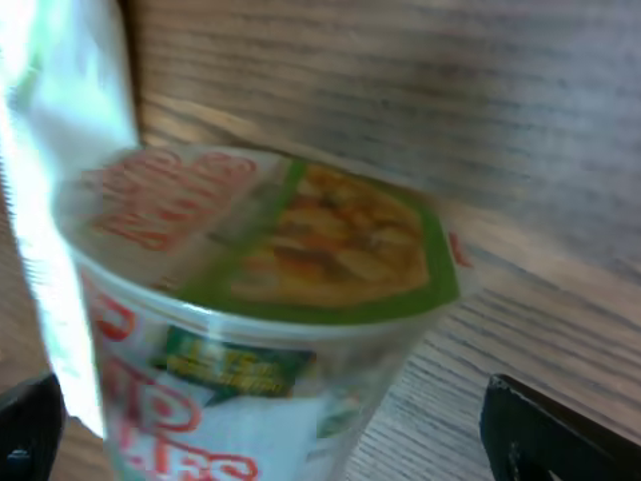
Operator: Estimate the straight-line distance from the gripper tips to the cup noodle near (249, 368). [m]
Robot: 0.024 meters.
